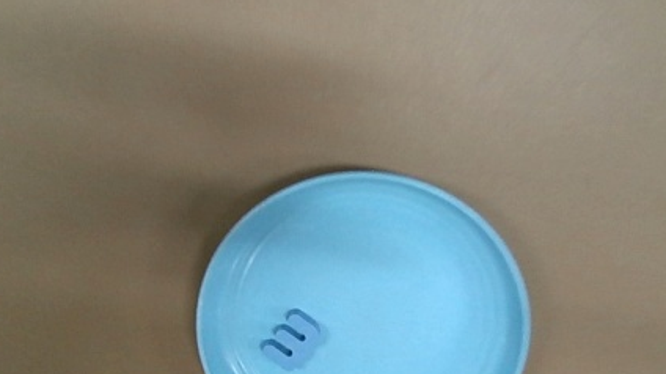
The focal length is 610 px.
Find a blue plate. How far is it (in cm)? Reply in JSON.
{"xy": [363, 305], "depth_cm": 37.4}
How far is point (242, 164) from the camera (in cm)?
35.9
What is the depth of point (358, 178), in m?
0.341
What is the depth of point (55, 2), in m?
0.339
